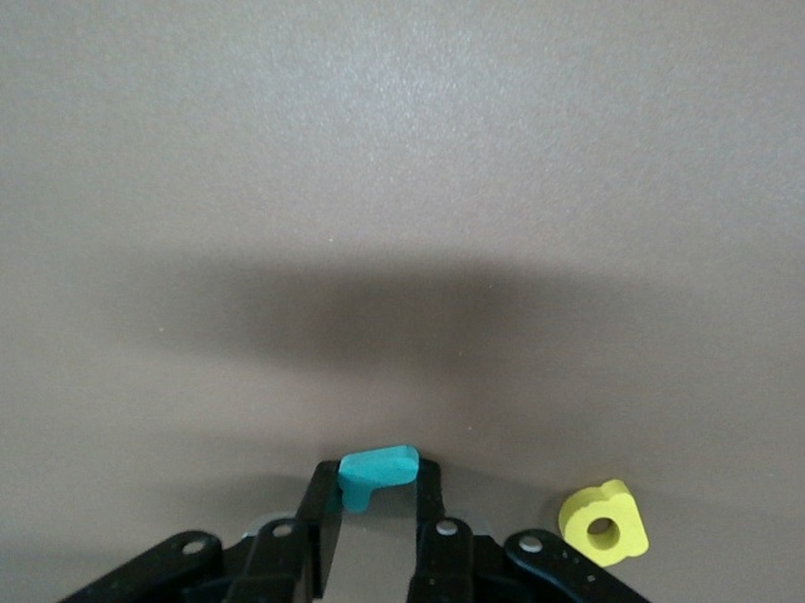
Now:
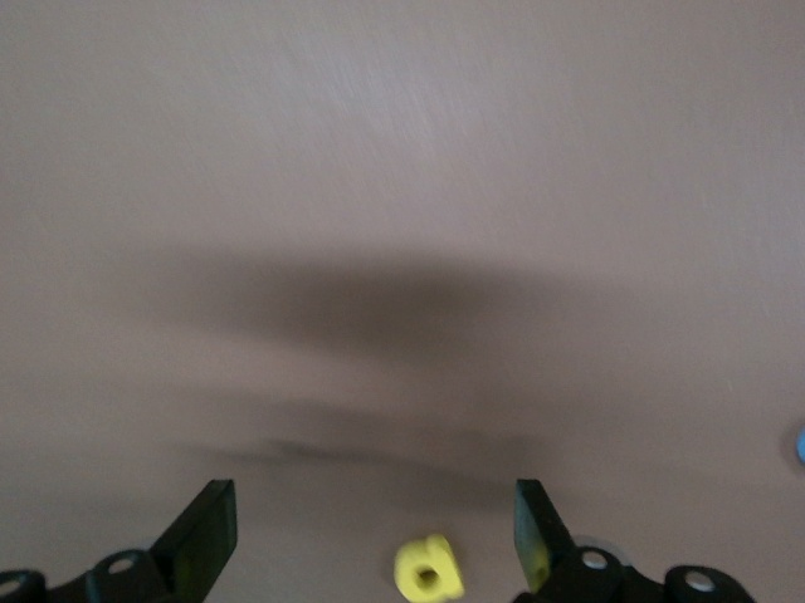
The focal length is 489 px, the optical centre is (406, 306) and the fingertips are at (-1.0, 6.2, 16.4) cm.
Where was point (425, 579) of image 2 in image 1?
[600, 534]
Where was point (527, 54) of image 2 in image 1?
out of view
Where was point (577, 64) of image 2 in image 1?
out of view
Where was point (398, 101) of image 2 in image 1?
out of view
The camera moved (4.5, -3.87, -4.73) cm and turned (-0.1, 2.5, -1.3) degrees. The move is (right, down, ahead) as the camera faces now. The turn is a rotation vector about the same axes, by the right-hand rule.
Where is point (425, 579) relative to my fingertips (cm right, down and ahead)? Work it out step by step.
Match in image 1: (600, 534)
Lens distortion: small
Without the rotation = (600, 534) rotated by (0.1, -2.5, 1.3) degrees = (570, 533)
Shift in x = 570 - 425 = 145 px
Pixels from centre = 570 - 406 = 164 px
Depth = (focal length × move right - pixels from centre × move ahead) / shift = (489 × 4.5 - 164 × (-4.73)) / 145 = (2200.5 - (-775.72)) / 145 = 2976.22 / 145 = 20.5 cm
Right of the camera = (x - centre x) × depth / focal length = (425 - 406) × 20.5 / 489 = 0.8 cm
Down from the camera = (y - centre y) × depth / focal length = (579 - 306) × 20.5 / 489 = 11.4 cm
Offset = (right, down, depth) - fingertips = (0.8, 11.4, 20.5) - (-1.0, 6.2, 16.4) = (1.8, 5.2, 4.1) cm
Is that point where the fingertips would close? no
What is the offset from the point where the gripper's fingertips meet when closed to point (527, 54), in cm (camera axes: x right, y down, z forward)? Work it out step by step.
Match in image 1: out of view, so can't triangulate
Depth by eye ≈ 16.4 cm
Right of the camera ≈ 4.1 cm
Down from the camera ≈ -8.6 cm
Offset = (right, down, depth) - fingertips = (4.1, -8.6, 16.4) - (-1.0, 6.2, 16.4) = (5.1, -14.8, 0.0) cm
Is that point where the fingertips would close? no
